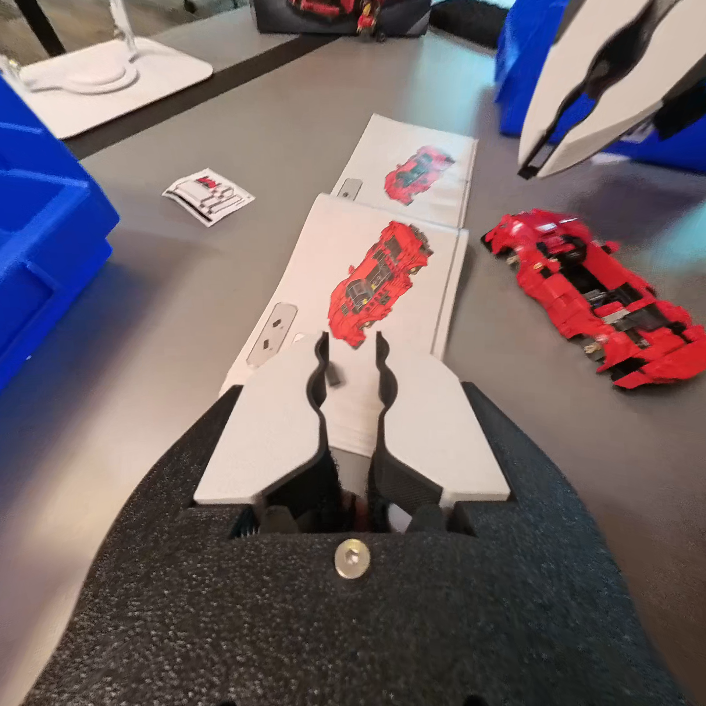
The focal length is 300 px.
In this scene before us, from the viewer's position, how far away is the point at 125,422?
0.173m

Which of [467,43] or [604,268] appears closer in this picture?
[604,268]

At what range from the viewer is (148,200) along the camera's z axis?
263 mm

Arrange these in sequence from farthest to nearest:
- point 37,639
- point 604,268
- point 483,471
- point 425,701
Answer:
point 604,268, point 37,639, point 483,471, point 425,701

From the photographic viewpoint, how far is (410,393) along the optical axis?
91 mm

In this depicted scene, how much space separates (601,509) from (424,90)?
0.496 m

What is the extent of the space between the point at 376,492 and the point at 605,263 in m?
0.240

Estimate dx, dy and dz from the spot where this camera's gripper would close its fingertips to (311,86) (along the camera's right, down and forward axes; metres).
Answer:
(-0.053, -0.334, 0.236)

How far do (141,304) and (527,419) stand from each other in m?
0.274

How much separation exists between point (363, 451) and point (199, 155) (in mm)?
327

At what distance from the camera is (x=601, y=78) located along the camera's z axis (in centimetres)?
18.2

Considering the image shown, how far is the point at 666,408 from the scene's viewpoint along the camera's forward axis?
198 mm

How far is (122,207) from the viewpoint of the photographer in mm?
256

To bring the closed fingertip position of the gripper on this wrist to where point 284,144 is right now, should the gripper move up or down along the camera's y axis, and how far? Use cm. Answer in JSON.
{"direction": "up", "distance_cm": 21.3}

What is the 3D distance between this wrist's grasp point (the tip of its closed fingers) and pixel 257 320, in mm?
97

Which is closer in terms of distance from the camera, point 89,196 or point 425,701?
point 425,701

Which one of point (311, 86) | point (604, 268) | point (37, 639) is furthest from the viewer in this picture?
point (311, 86)

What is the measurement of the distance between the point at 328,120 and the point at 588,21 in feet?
0.861

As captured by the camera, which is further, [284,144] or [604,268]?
[284,144]

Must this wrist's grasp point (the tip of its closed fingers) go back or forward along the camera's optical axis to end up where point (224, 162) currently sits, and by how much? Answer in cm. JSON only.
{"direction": "forward", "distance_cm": 15.0}

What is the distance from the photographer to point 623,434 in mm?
188

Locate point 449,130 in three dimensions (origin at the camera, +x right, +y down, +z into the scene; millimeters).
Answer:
(114, -263, 350)

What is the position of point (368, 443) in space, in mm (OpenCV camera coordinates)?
(9, 53, 175)

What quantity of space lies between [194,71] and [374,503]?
529 millimetres

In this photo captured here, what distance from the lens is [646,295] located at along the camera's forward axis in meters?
0.210

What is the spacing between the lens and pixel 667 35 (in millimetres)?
141

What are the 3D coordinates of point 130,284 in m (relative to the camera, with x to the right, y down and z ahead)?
(-0.164, -0.050, 0.219)
